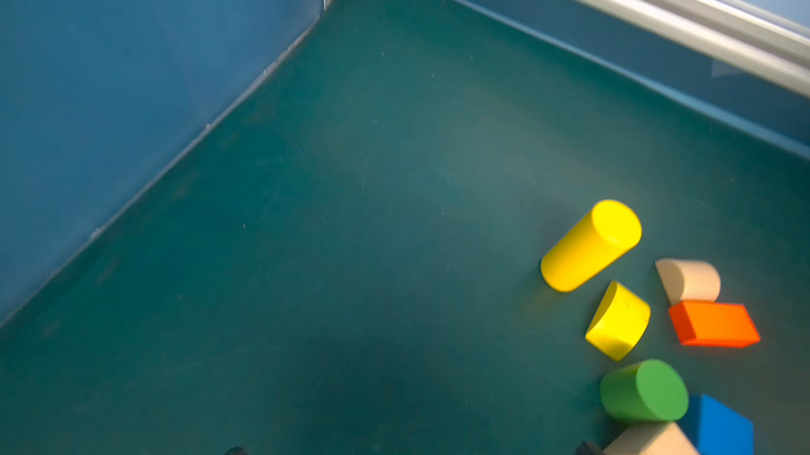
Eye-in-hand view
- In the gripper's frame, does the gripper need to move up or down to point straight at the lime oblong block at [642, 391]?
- Down.
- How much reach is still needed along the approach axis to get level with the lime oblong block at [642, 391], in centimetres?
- 6.2 centimetres.
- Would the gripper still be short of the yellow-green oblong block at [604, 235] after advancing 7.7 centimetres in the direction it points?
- Yes.
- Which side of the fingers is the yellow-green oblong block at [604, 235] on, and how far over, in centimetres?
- 10.7 centimetres to the right.
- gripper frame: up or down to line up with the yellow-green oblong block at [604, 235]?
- Up.
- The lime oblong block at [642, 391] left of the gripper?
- No.
